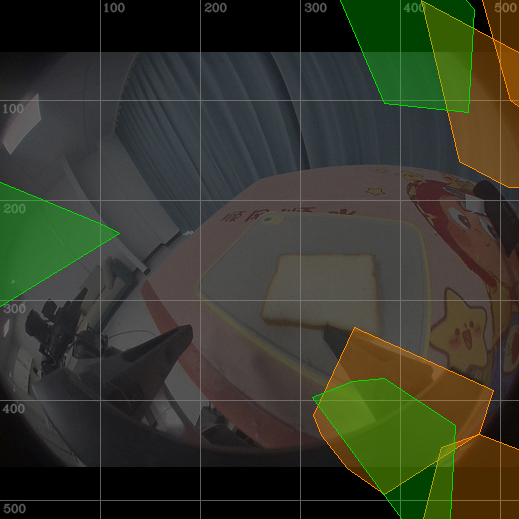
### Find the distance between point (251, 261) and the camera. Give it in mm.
185

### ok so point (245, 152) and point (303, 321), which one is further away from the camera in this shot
point (245, 152)

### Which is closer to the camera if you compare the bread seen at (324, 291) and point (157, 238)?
bread seen at (324, 291)

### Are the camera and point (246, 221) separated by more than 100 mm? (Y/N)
Y

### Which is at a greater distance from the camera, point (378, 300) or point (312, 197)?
point (312, 197)

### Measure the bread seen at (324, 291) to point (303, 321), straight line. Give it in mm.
33

